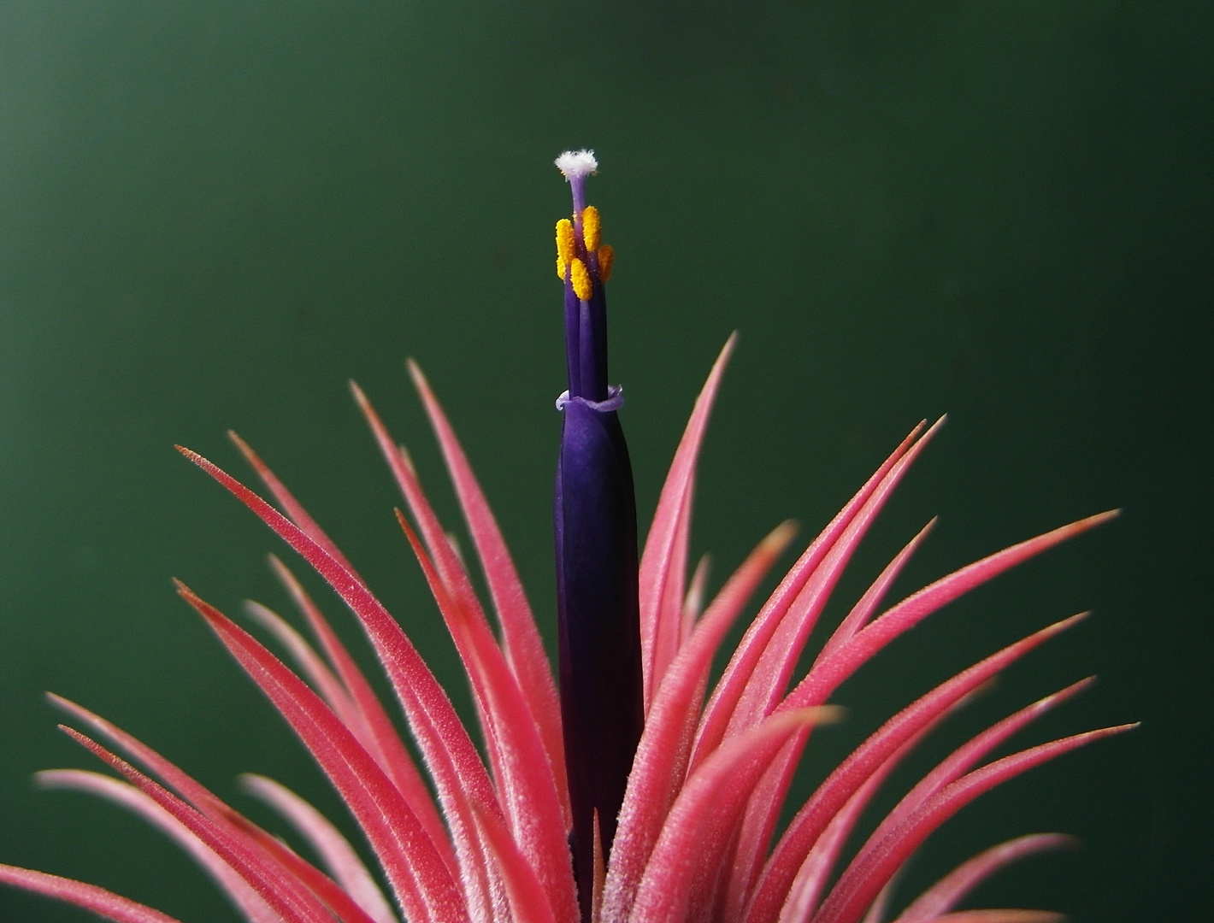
<question>How wide is the purple flower tube from the gripper's point of view? Use centimetres.</question>
<answer>0.4 cm</answer>
<question>Depth to the spiky pink leaf located at (x=486, y=671), please. Use centimetres.</question>
<answer>6.8 cm</answer>
